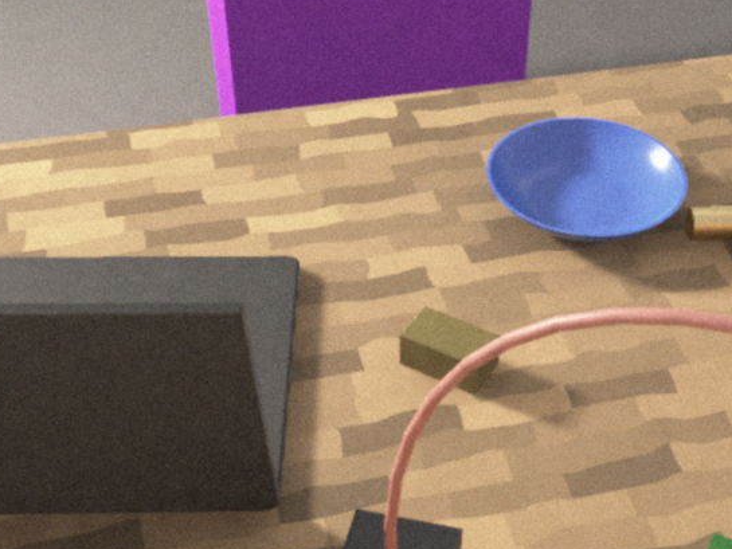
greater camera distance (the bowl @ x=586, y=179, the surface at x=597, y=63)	The surface at x=597, y=63
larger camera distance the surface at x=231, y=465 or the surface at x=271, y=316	The surface at x=271, y=316
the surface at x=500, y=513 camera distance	73.8 cm
